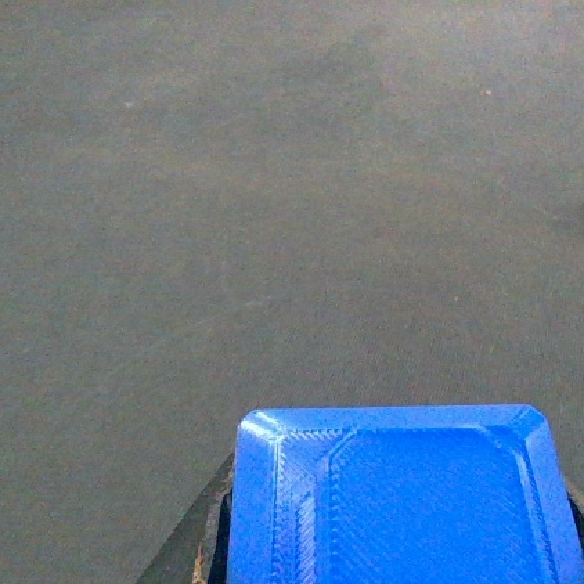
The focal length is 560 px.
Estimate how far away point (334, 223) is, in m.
0.348
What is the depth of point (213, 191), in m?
0.374
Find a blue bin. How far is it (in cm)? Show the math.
Pixel: (400, 533)
Edges: (230, 534), (576, 534)
Span in the image = 576 - 230 = 346 px
Actual span ≈ 4.4 cm
Distance = focal length * actual span / span in the image = 560 * 4.4 / 346 = 7.1 cm
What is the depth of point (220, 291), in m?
0.311
